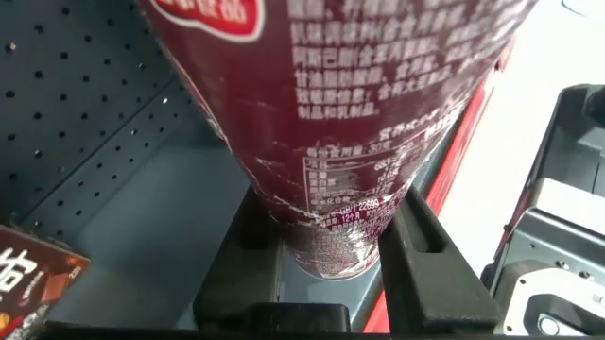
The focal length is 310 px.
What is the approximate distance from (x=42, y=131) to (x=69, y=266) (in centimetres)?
12.0

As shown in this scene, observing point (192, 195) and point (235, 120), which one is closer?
point (235, 120)

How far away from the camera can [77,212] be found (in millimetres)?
313

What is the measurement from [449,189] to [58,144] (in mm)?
398

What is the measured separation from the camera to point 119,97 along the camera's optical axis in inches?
12.03

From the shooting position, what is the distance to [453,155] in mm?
343

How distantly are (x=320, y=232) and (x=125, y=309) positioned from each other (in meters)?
0.27

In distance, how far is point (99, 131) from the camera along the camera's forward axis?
0.985 ft

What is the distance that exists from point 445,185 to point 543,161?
178 millimetres

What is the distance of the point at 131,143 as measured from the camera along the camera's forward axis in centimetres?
33.4

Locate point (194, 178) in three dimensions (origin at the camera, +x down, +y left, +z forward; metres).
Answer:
(0.005, 0.115, 0.339)

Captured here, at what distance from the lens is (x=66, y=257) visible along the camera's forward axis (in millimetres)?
270

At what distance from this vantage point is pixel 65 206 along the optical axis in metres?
0.30

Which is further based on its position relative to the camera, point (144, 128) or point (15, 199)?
point (144, 128)

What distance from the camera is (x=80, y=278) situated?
0.946 feet

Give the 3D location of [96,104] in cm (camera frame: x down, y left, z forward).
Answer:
(-6.6, 19.0, 28.9)

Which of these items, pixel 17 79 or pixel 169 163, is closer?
pixel 17 79

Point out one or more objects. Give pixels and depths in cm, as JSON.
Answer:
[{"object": "can", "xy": [379, 112], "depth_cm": 4.2}]
